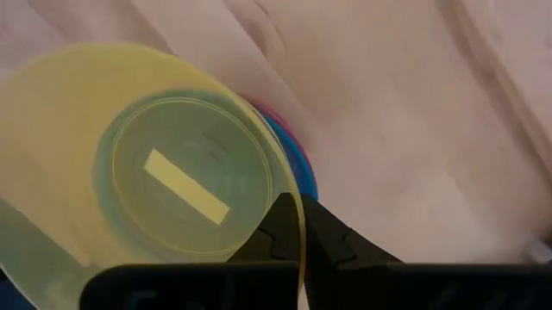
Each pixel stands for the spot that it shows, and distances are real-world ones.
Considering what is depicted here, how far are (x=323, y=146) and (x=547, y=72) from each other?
122 mm

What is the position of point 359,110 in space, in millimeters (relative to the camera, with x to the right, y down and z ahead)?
(50, -27, 165)

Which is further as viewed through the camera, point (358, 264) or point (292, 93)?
point (292, 93)

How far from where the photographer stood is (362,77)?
0.158 meters

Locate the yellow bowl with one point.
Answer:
[138,180]

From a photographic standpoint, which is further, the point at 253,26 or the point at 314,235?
the point at 253,26

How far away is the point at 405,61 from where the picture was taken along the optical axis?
0.499ft

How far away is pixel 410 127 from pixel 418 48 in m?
0.044

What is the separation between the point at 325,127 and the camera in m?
0.171

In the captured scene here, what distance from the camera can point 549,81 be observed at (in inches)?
5.80

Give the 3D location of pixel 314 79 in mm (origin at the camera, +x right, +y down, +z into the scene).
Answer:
(23, -45, 161)

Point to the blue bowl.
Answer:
(300, 168)

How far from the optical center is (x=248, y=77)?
0.165 meters

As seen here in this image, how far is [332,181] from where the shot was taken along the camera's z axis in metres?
0.184

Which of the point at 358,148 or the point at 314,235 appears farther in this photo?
the point at 358,148

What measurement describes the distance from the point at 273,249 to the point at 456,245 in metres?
0.184

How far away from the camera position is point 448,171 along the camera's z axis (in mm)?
173

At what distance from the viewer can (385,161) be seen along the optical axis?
0.573ft

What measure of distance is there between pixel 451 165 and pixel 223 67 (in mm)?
151
